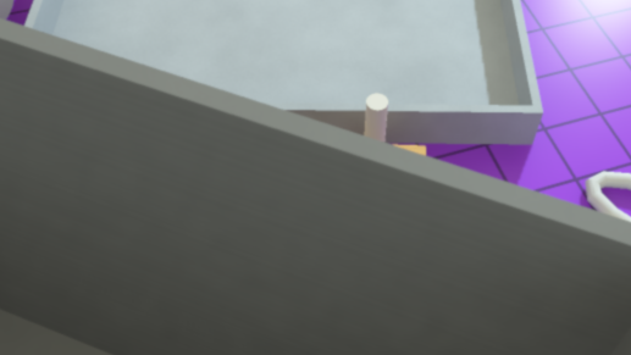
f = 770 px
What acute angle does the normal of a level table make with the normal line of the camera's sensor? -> 35°.
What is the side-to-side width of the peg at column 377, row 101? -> 0.8 cm.
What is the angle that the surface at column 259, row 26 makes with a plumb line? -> 90°.
